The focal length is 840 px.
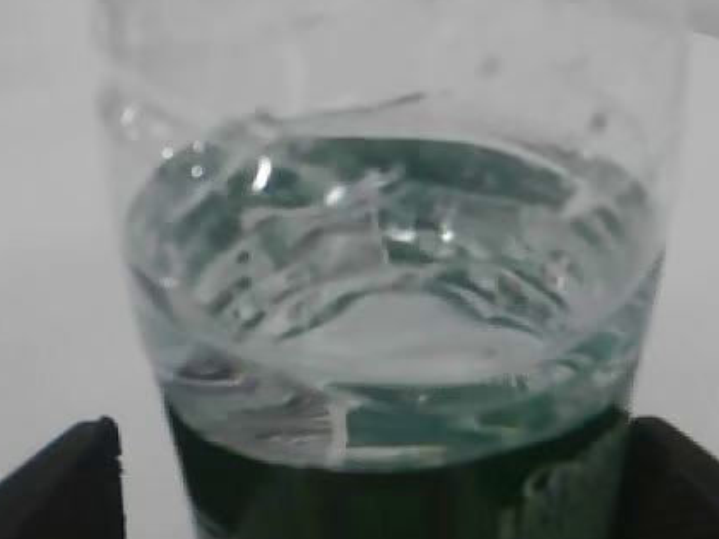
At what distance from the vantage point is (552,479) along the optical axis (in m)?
0.09

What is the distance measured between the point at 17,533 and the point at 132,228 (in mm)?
189

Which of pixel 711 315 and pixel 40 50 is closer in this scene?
pixel 711 315

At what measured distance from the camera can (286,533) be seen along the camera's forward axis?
0.09m

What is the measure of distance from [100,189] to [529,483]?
0.787ft

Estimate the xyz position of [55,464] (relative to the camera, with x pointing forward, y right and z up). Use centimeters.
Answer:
(9.9, -3.6, -2.3)

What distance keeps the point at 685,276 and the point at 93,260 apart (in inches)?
6.83

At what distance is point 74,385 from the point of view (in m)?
0.21

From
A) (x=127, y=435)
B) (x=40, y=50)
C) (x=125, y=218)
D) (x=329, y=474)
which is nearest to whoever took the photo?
(x=329, y=474)

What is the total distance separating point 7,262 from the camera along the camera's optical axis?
10.17 inches

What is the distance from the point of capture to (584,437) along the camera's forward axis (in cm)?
8.7

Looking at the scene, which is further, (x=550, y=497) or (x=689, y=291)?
(x=689, y=291)

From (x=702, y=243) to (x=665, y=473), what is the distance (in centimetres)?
16.6

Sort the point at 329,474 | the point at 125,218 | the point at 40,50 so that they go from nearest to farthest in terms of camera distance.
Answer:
the point at 329,474 < the point at 125,218 < the point at 40,50

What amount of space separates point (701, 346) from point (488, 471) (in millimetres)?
149

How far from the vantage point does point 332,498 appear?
0.266ft

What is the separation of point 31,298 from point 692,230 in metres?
0.20

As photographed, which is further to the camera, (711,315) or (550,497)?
(711,315)

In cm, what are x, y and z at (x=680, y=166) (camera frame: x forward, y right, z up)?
(28.4, 10.9, 3.5)

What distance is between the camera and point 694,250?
24.4 cm

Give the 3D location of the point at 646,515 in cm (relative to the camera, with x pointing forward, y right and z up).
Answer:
(10.1, 3.4, -3.0)

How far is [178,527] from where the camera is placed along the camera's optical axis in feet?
0.57

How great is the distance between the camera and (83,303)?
23.9cm
